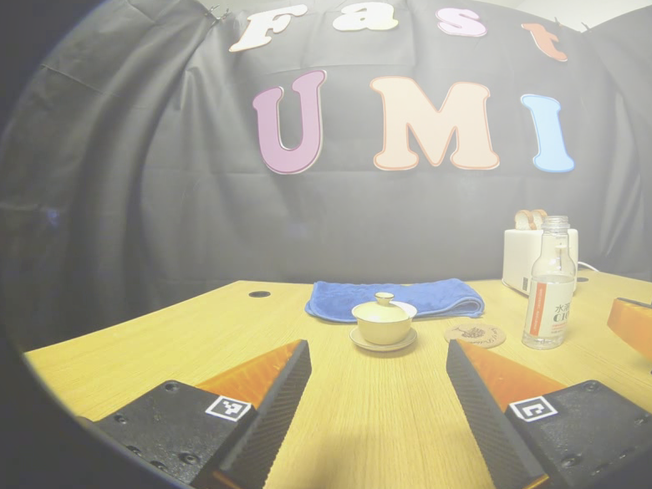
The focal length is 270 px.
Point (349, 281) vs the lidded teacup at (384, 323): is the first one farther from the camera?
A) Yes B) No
A) Yes

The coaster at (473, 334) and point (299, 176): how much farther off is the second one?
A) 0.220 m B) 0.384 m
B) 0.384 m

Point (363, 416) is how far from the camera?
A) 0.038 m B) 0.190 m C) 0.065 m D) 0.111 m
B) 0.190 m

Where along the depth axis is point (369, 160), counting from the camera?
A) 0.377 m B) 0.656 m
B) 0.656 m

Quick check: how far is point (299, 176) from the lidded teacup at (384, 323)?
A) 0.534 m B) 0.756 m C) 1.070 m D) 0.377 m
A) 0.534 m

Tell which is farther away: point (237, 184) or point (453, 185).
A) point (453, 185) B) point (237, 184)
B) point (237, 184)

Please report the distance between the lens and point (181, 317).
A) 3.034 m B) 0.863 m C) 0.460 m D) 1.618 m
C) 0.460 m

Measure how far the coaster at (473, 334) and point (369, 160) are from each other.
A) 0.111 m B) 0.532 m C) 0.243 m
B) 0.532 m

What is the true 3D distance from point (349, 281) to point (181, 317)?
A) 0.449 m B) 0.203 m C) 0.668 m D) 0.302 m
A) 0.449 m

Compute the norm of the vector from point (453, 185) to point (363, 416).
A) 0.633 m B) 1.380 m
A) 0.633 m

